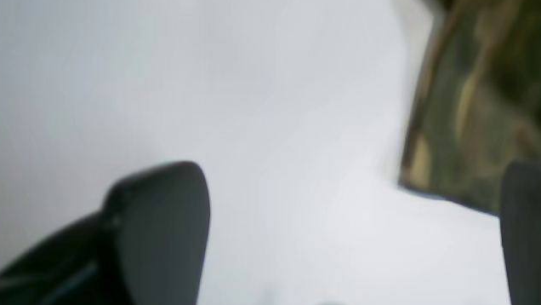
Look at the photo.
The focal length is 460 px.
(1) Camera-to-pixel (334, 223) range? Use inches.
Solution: About 7.9 in.
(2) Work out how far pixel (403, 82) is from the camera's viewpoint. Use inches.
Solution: About 9.0 in.
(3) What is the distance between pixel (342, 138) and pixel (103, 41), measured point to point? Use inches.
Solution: About 4.3 in.
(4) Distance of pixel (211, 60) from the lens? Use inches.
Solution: About 8.9 in.
